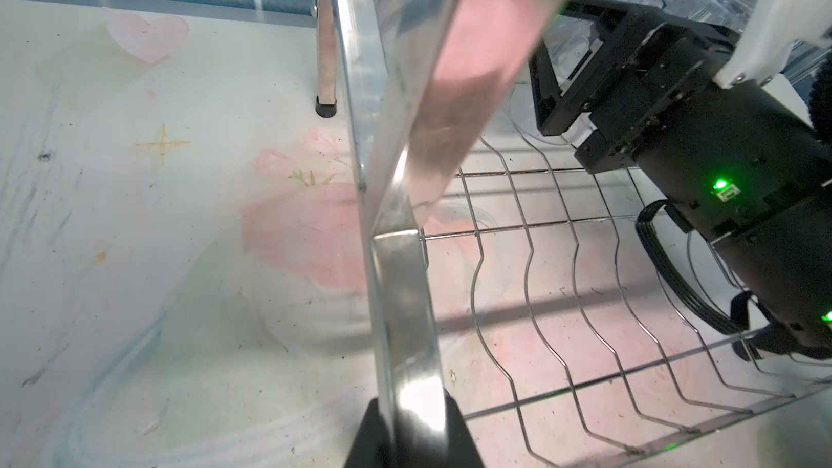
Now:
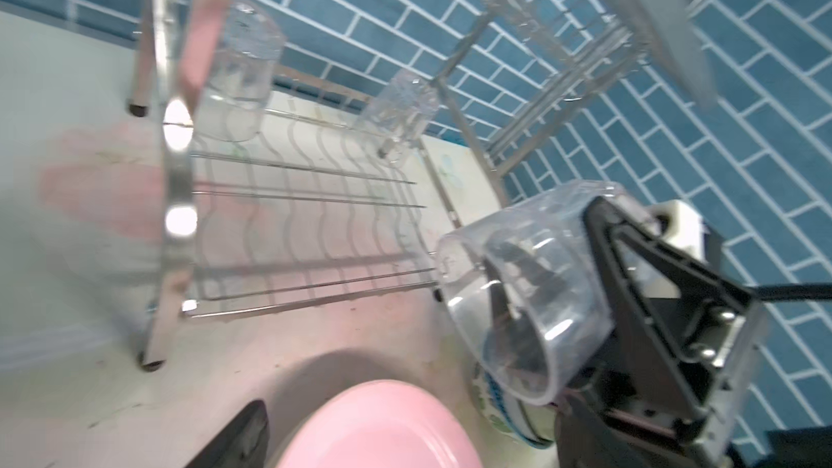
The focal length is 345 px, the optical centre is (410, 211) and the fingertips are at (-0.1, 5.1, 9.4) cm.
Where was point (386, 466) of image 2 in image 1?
out of view
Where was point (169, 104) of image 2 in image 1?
[381, 200]
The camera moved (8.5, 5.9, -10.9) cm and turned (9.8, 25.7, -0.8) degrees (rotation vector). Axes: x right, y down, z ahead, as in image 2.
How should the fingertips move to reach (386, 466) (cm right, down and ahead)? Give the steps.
Match in image 1: out of view, so can't triangulate
Estimated depth: about 29.1 cm
Right of the camera: about -2.0 cm
Down from the camera: about 20.0 cm
Offset = (right, down, depth) - fingertips = (-2.0, 20.0, 29.1) - (-0.1, 5.1, 9.4) = (-1.9, 14.9, 19.7) cm
Between the fingers? no
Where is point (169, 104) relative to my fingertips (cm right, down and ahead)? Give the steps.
Match in image 1: (381, 200)
Lens distortion: small
With the camera's turn undone = (381, 200) rotated by (-9.8, -25.7, 0.8) degrees = (205, 262)
Shift in y = 262 - 104 = 158 px
Pixels from centre = 262 - 211 = 51 px
Depth = (focal length * move down - pixels from centre * move ahead) / shift = (345 * 5.9 - 51 * (-10.9)) / 158 = (2035.5 - (-555.9)) / 158 = 2591.4 / 158 = 16.4 cm
Right of the camera: about -11.4 cm
Down from the camera: about -4.8 cm
Offset = (right, down, depth) - fingertips = (-11.4, -4.8, 16.4) - (-0.1, 5.1, 9.4) = (-11.3, -9.9, 7.0) cm
Between the fingers? no
